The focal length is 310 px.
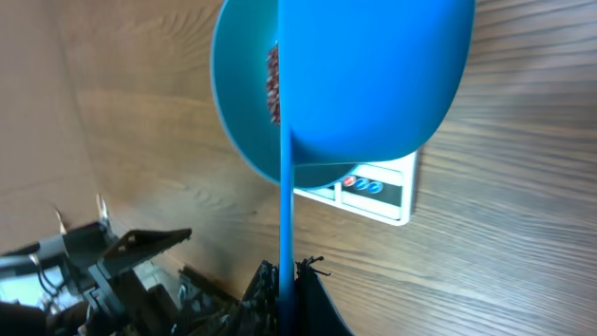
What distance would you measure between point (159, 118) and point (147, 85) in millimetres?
62

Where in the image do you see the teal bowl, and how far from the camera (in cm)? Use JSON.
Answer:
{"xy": [239, 102], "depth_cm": 29.3}

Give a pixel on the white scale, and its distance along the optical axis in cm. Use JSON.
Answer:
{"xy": [380, 192], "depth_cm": 30.1}

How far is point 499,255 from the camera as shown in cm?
26.7

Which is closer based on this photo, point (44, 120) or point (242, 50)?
point (242, 50)

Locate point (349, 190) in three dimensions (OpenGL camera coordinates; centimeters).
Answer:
(5.4, -2.3, -32.4)

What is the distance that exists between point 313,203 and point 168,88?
1.060 feet

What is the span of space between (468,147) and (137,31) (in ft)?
1.787

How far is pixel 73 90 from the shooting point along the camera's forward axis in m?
0.795

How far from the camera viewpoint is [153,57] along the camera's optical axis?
516mm

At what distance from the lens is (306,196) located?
0.389 metres

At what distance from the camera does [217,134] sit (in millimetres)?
464

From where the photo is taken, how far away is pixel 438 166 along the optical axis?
27.8 centimetres

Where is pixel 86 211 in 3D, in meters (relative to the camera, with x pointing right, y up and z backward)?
(-0.629, -0.129, -0.901)

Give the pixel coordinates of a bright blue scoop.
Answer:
[375,75]

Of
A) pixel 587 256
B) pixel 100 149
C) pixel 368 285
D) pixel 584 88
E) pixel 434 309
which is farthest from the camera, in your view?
pixel 100 149

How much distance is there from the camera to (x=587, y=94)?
206 mm

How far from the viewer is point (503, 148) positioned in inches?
9.58

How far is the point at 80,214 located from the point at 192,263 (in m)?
0.484

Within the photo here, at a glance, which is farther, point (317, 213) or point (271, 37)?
point (317, 213)
